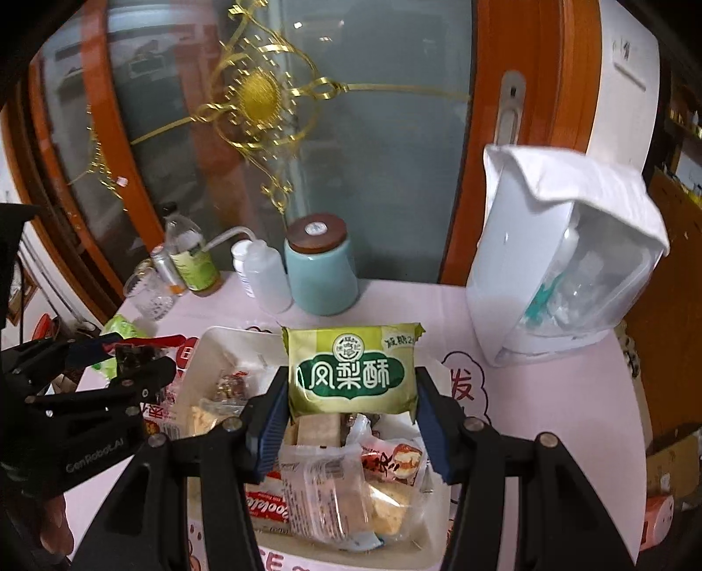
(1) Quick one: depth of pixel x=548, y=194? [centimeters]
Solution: 16.8 centimetres
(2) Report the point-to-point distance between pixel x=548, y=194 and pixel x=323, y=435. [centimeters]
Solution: 33.0 centimetres
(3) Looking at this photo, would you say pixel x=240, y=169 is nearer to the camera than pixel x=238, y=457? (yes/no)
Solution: No
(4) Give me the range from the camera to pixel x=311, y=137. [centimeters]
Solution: 33.9 centimetres
